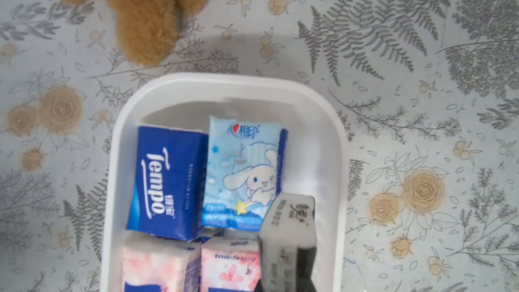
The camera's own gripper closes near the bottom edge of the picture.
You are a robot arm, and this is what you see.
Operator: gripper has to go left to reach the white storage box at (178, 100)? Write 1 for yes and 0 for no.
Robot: 1
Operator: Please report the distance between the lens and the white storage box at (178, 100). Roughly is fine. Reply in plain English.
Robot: The camera is separated from the white storage box at (178, 100) by 6 inches.
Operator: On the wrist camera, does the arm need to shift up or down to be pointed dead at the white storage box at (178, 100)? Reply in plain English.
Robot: The gripper, to aim squarely at the white storage box at (178, 100), must move in the image up.
